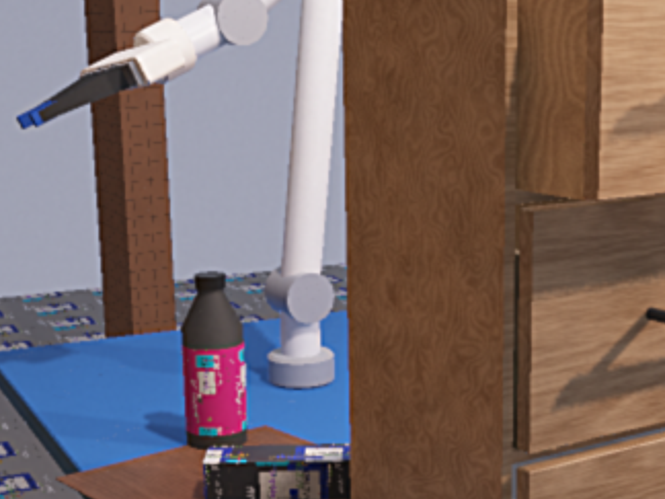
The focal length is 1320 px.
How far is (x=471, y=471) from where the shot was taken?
0.791 m

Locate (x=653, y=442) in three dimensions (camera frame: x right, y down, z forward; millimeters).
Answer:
(199, 120, 809)

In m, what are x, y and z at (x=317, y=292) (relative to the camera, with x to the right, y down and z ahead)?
(-0.017, 0.048, 1.488)

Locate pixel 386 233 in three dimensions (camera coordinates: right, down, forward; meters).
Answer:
(0.035, -0.010, 0.845)

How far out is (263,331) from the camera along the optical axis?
1782mm

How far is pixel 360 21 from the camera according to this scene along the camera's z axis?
84.6 cm

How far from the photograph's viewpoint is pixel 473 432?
785mm

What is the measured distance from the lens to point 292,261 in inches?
58.63

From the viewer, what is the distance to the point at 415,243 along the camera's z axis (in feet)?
2.682

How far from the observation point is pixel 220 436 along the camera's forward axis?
4.219 feet

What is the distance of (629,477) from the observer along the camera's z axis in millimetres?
802

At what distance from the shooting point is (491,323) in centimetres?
75.8
